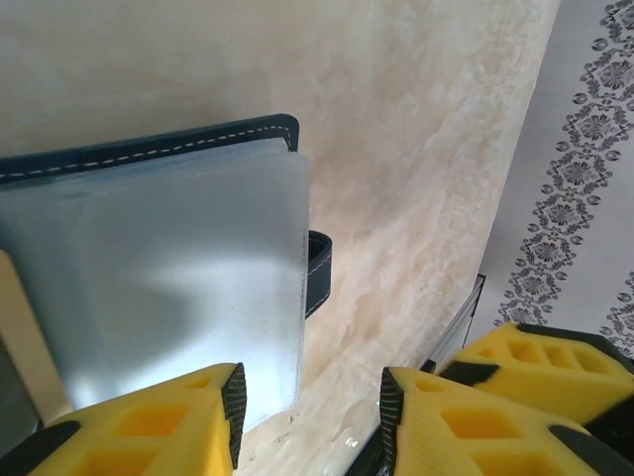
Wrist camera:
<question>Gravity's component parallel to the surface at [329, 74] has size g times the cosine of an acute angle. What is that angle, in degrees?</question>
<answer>90</answer>
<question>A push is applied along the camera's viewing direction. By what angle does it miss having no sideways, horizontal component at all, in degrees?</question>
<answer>59</answer>
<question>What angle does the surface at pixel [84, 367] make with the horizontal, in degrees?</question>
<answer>21</answer>
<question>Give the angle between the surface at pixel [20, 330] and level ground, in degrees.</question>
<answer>7</answer>
